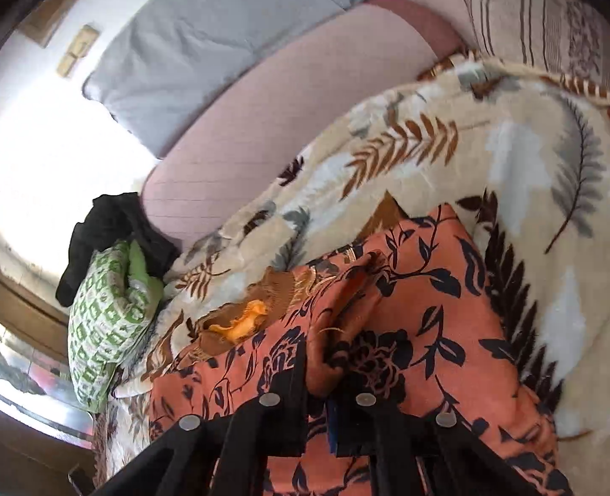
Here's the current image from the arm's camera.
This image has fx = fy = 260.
Give the depth of pixel (440, 360) relative to the camera.
(A) 45 mm
(B) 27 mm
(C) 127 mm
(D) 76 mm
C
Estimate how far from the lens pixel (438, 248) is.
(A) 164 mm
(B) 270 mm
A
What's the distance to pixel (357, 168) from the camera position?
(A) 494 mm
(B) 316 mm
(C) 202 mm
B
Pixel (180, 201): more than 200 mm from the lens or not?
(A) Yes
(B) No
A
From the camera's viewpoint, is pixel (260, 328) closer in than pixel (170, 78)?
(A) No
(B) Yes
B
Please report the distance between the lens and pixel (269, 182).
(A) 722 mm
(B) 257 mm
(C) 153 mm
(D) 431 mm
D
Tell me the distance between pixel (440, 360) and pixel (260, 328).
(A) 120 mm
(B) 189 mm
(C) 297 mm
B
